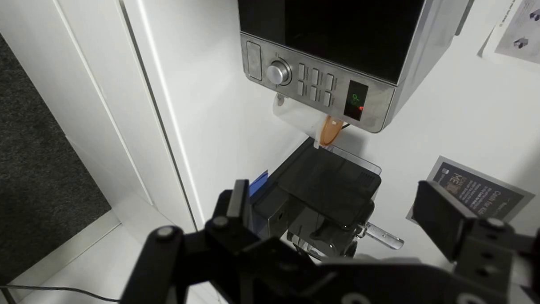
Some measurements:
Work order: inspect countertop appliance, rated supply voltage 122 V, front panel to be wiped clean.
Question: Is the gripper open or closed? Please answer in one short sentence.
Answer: The gripper is open.

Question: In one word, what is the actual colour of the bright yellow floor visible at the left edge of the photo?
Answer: Grey

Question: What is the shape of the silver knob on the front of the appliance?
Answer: Round

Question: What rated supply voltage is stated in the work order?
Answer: 122 V

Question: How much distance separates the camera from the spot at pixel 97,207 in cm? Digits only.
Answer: 169.2

